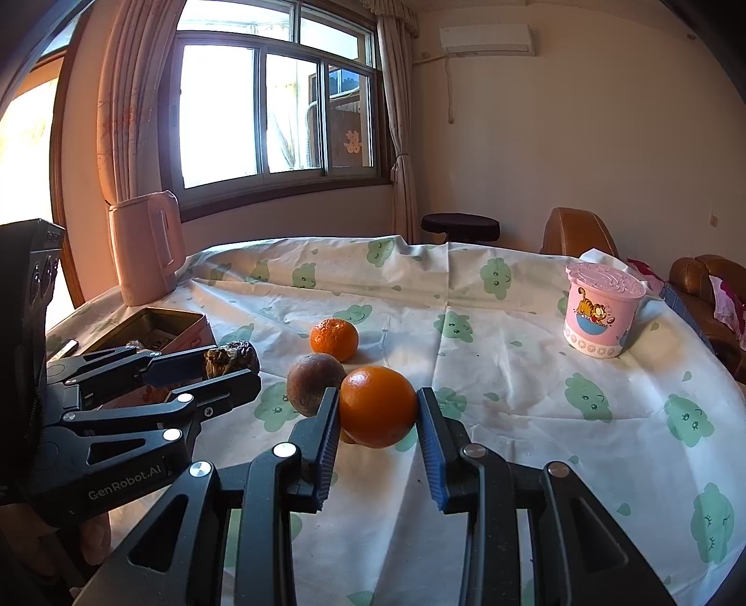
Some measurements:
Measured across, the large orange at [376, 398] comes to 1.2 inches.
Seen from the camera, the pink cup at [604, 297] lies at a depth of 8.6 inches.
